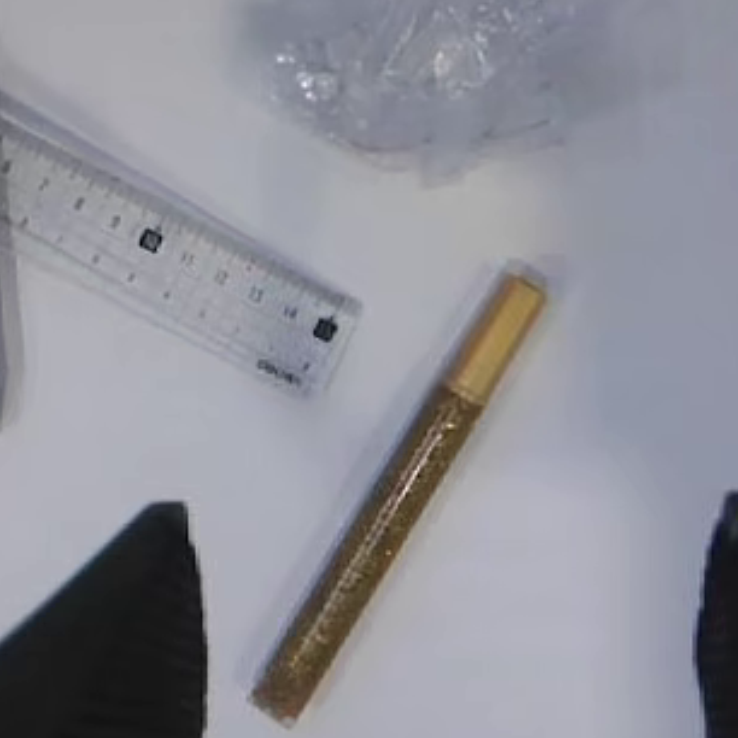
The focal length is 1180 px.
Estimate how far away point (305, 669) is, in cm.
30.3
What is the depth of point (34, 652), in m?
0.088
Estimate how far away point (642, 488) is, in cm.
30.2
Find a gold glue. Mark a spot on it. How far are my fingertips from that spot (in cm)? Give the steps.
Where the fingertips would meet: pixel (445, 531), depth ≈ 12.1 cm
Gold glue: pixel (396, 500), depth ≈ 29.7 cm
Forward = object depth - fingertip depth = 29.7 - 12.1 = 17.6 cm
Right of the fingertips ≈ -1.4 cm
Down from the fingertips ≈ 2.9 cm
Straight-line distance = √(forward² + right² + down²) = √(17.6² + (-1.4)² + 2.9²) = 17.9 cm
